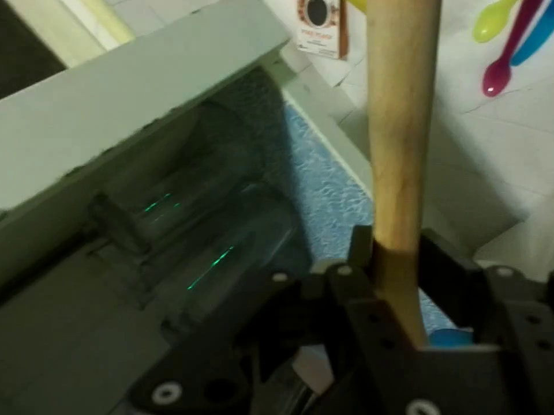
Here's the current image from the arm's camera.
1. What's the length of the vector from point 411,294 to point 72,331, in m? Leave out the unit.
0.450
2. What's the length of the vector from point 366,176 to point 138,40, in m? Leave out the unit.
0.184
3. What's the length of the vector from point 219,263 to point 396,242, in m? Leave out the unit.
0.260
4. How far away from the viewer does point 411,294 sit, in m? Leave out the unit.
0.161
5. hey which is further back, point 138,40 or point 219,263
point 219,263
6. Camera-to-point 396,242 range, in m? Leave out the unit.
0.153
